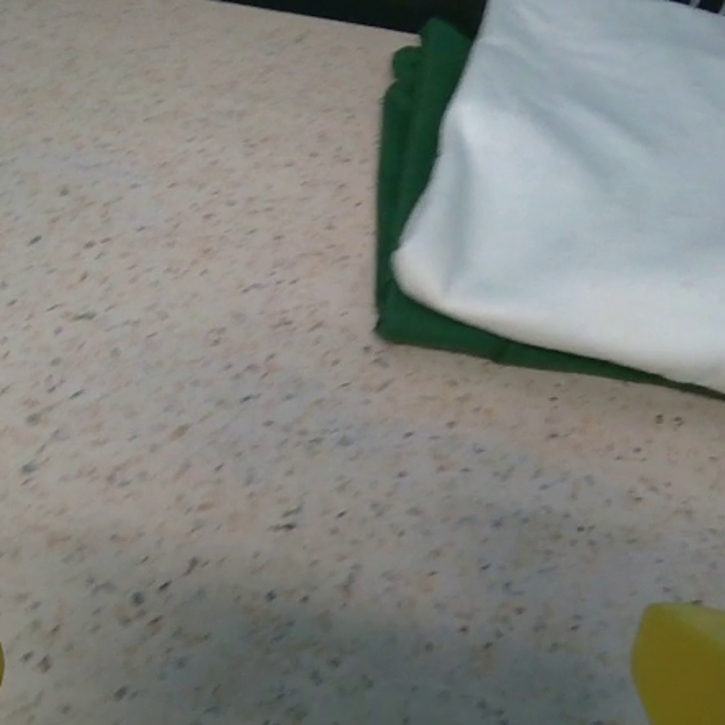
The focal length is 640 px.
lateral correction for the white cloth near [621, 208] (m; count right as positive):
+0.103
the white cloth range from camera (m):
0.212
Fingers up or down in cam image for the white cloth:
up
